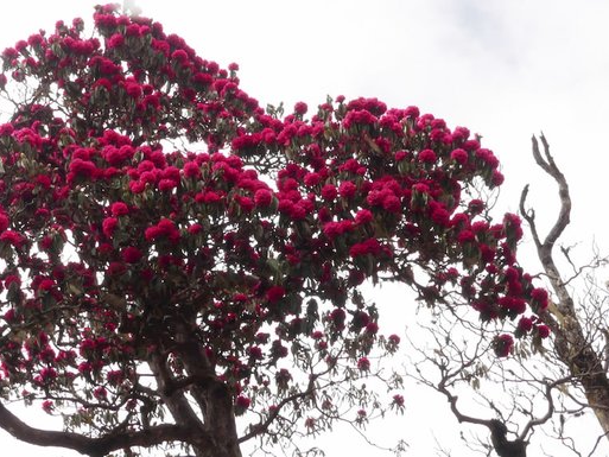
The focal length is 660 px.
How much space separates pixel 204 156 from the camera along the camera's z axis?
5916mm

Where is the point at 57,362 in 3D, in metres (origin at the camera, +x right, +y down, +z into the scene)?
(-3.07, 1.67, 8.03)

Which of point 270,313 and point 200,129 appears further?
point 200,129

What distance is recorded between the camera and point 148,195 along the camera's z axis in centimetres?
536

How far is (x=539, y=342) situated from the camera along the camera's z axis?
6.83 meters

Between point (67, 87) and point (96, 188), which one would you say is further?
point (67, 87)

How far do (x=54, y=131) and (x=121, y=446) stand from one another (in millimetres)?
4342

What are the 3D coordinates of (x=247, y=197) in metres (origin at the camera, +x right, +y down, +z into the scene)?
(-0.49, -0.26, 5.59)

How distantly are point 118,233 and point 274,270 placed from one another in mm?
1376

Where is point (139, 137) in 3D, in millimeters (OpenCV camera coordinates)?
(-2144, -1189, 8445)

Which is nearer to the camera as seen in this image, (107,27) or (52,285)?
(52,285)

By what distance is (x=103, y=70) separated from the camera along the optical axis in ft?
25.6

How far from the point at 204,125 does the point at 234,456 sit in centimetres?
431

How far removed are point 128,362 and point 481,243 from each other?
3.97 metres

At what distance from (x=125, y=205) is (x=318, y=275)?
1.88m

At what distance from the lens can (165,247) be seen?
5450 millimetres

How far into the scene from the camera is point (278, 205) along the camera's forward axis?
5.73 metres

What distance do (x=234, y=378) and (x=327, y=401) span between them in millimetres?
2715

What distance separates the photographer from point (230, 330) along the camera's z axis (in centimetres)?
738

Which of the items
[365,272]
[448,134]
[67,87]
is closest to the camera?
[365,272]

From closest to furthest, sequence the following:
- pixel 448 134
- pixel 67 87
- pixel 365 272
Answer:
1. pixel 365 272
2. pixel 448 134
3. pixel 67 87

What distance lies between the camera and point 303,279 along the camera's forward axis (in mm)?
6199

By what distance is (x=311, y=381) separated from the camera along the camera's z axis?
897 cm
